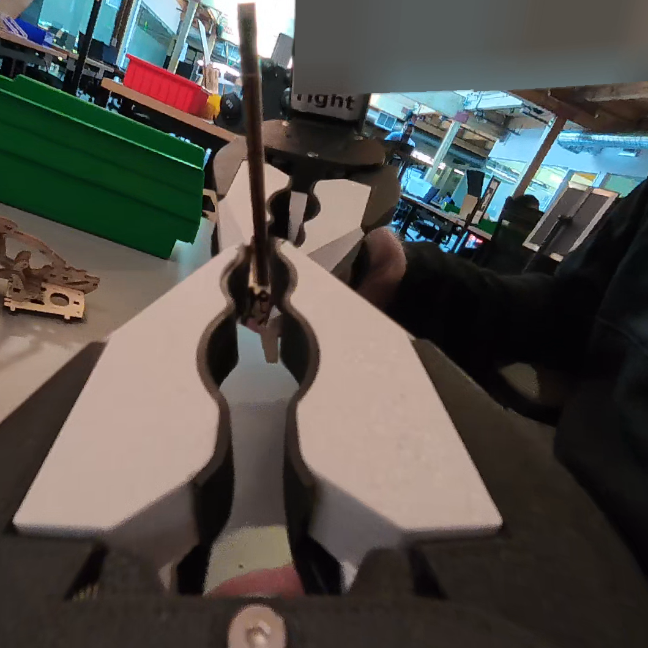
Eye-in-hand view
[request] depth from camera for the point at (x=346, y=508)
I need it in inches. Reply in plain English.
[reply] It's 2.7 inches away.
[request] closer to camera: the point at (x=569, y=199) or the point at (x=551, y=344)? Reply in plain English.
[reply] The nearer one is the point at (x=551, y=344).
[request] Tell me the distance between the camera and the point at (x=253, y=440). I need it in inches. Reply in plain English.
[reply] Approximately 11.4 inches.
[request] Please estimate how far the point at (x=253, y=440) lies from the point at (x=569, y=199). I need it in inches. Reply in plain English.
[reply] About 83.3 inches, straight-line.
